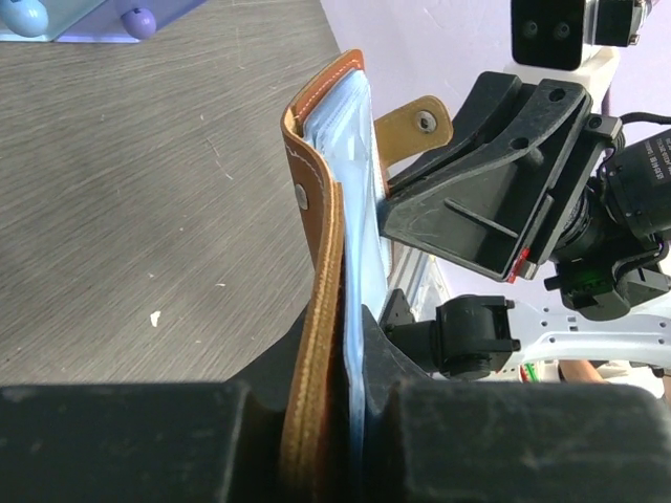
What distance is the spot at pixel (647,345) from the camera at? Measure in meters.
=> 0.447 m
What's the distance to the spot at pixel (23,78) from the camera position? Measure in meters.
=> 0.247 m
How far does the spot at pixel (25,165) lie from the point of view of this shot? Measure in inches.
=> 9.4 in
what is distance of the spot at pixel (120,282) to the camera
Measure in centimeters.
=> 27.0 cm
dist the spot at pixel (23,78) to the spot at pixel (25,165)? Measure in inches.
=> 2.0 in
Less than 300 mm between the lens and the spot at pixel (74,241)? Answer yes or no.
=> Yes
